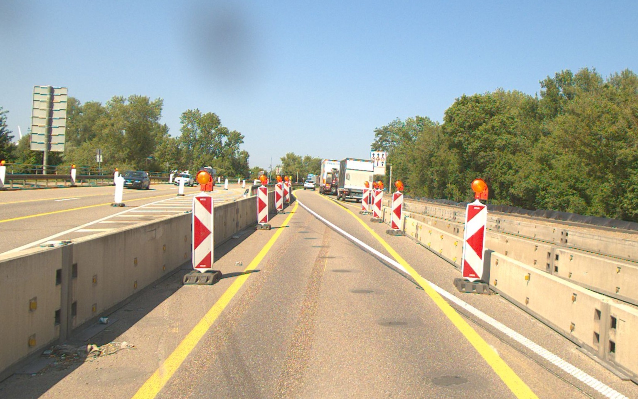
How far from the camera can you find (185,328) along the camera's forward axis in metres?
6.91

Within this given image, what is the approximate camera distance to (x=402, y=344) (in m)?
6.21

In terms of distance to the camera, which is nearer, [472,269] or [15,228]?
[472,269]

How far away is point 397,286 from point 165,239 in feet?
11.2

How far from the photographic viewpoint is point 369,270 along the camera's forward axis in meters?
11.0

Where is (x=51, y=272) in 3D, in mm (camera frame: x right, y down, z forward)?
(-2247, 583, 5761)

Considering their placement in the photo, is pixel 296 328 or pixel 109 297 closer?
pixel 296 328

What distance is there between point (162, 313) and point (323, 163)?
7112 cm

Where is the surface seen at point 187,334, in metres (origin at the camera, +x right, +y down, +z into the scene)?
(-1.27, 1.24, 6.60)

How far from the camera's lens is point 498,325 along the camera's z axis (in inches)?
277

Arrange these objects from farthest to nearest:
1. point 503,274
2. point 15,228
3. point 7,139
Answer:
point 7,139
point 15,228
point 503,274

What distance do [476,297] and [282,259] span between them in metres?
4.59

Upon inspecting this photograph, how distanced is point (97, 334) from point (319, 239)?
1003cm

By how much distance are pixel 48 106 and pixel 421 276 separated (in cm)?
5286

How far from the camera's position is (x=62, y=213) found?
915 inches

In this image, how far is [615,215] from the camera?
3778 centimetres

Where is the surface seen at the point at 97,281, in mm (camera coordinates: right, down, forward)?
(-2187, 771, 6772)

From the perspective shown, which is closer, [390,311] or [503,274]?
[390,311]

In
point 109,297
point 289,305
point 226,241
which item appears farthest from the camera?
point 226,241

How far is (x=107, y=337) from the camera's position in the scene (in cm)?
650

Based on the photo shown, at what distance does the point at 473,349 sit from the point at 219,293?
13.0 ft

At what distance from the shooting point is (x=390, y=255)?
13.3 m

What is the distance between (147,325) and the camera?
279 inches
